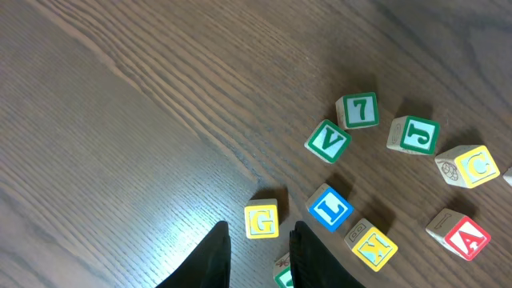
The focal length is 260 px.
If the blue-edged block @ x=330, y=208 were removed, would the number of items to the left of the gripper, from the camera's view, go down? Return JSON.
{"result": "no"}

If the yellow block @ x=376, y=248 and the yellow-faced cube @ x=260, y=210 swapped places, which one would move rightward in the picture, the yellow-faced cube @ x=260, y=210 or the yellow block @ x=376, y=248? Return JSON.
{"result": "the yellow-faced cube"}

Rotate this picture by 180°. Which side is the yellow block @ x=376, y=248 on relative to the yellow-faced cube @ x=260, y=210, left or right? Return JSON.
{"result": "left"}

